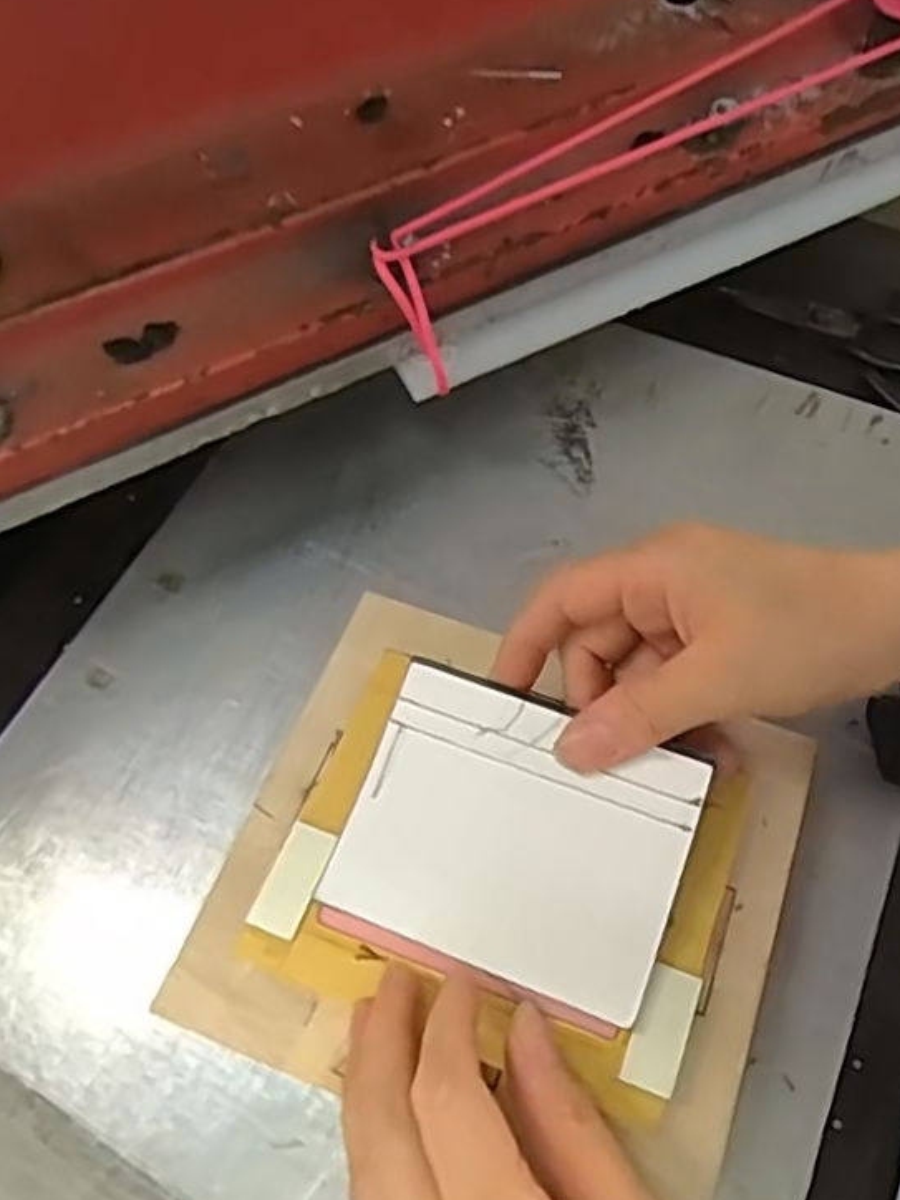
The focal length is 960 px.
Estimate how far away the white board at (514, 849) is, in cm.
31.0
